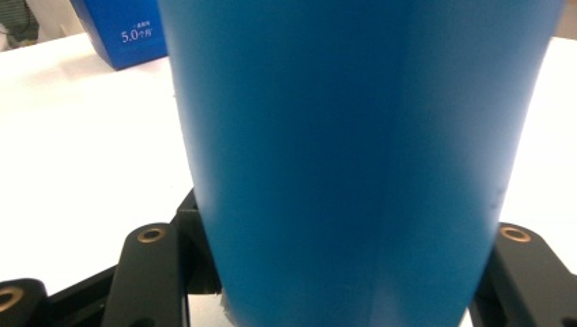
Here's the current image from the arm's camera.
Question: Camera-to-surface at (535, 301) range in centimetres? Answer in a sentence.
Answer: From the viewpoint of this photo, the surface at (535, 301) is 5.6 cm away.

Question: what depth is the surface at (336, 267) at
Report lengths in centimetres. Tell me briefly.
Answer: The surface at (336, 267) sits 5.5 cm from the camera.

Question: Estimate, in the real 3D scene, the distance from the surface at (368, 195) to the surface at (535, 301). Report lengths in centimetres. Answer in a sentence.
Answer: A string stretched from the surface at (368, 195) to the surface at (535, 301) would measure 4.2 cm.

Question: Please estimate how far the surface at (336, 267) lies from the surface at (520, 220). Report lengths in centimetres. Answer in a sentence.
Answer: The estimated distance from the surface at (520, 220) to the surface at (336, 267) is 17.1 cm.

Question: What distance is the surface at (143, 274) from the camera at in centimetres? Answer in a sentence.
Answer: From the look of it, the surface at (143, 274) is 6.4 cm from the camera.

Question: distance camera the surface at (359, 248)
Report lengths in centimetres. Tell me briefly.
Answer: The surface at (359, 248) is at a depth of 5.2 cm.

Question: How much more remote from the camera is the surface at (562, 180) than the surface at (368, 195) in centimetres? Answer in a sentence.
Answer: The surface at (562, 180) is farther from the camera than the surface at (368, 195) by 14.0 cm.

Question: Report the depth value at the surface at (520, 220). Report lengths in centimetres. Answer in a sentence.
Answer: Seen from the camera, the surface at (520, 220) lies at a depth of 17.0 cm.

